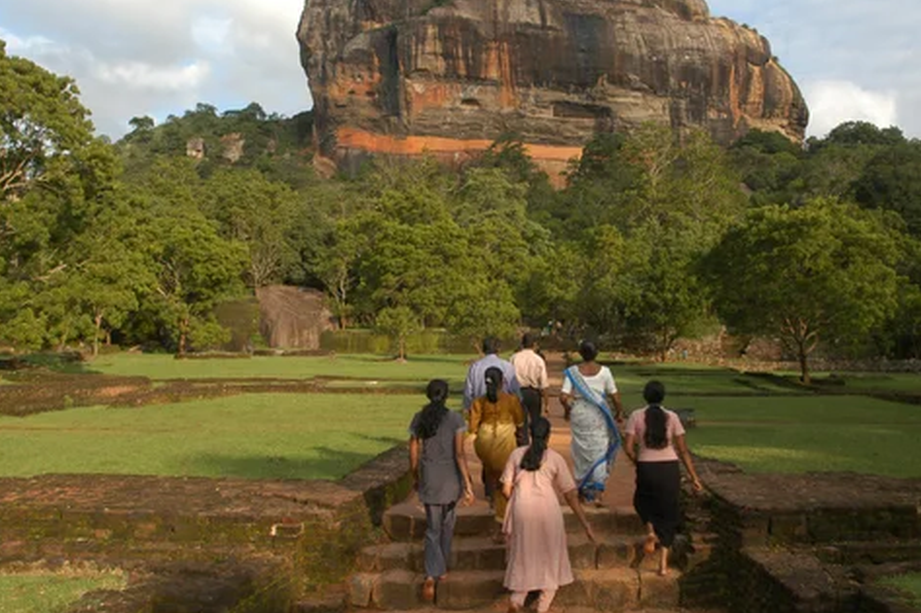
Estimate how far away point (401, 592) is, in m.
5.664
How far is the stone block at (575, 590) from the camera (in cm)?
562.5
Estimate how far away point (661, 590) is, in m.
5.738
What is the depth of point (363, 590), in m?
5.652
